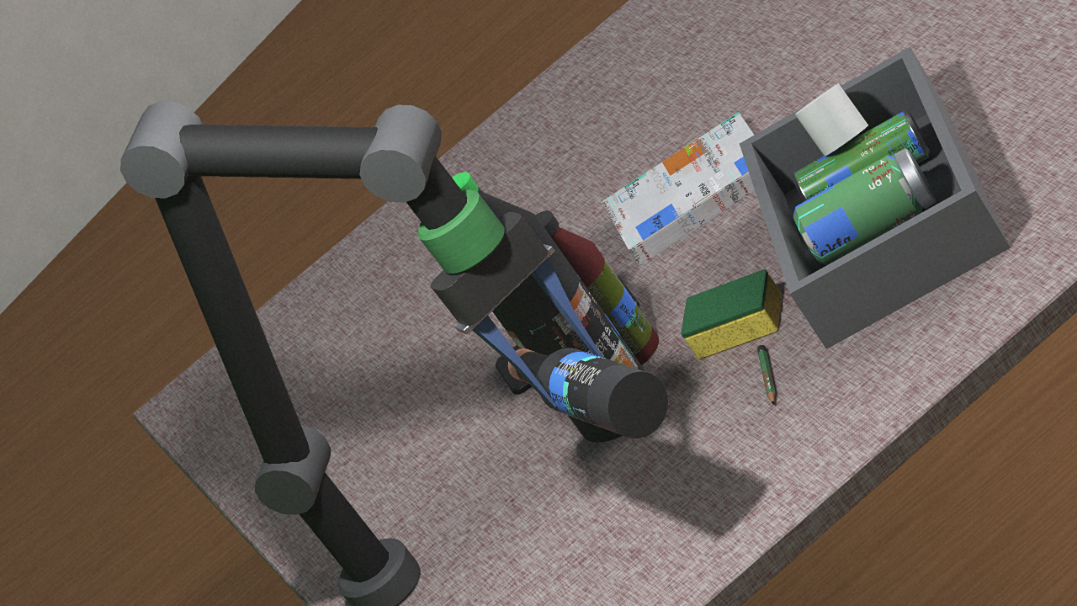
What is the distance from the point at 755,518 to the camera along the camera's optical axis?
9.595 ft

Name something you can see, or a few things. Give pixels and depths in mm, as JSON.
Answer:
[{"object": "book", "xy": [682, 191], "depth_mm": 3377}, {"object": "pencil", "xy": [766, 373], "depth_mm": 3072}]

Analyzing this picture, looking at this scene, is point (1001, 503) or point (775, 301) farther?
point (1001, 503)

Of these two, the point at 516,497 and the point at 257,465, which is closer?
the point at 516,497

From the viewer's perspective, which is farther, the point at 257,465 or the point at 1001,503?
the point at 1001,503

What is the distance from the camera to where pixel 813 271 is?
124.80 inches

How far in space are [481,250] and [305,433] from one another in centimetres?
34.8

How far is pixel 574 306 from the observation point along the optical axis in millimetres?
3071

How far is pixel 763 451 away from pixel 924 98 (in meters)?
0.414

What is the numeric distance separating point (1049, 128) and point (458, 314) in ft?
2.197

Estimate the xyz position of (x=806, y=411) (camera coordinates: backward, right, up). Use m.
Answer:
(-3.006, 0.252, -0.102)

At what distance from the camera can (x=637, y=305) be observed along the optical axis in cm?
321.7

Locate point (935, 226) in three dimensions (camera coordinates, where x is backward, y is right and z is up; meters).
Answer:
(-3.006, 0.373, 0.072)

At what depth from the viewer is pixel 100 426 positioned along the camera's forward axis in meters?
5.393

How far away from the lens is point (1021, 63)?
325.6cm

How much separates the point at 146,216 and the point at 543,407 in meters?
2.761

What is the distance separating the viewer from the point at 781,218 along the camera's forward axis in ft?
10.401

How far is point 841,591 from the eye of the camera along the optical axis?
4022 millimetres
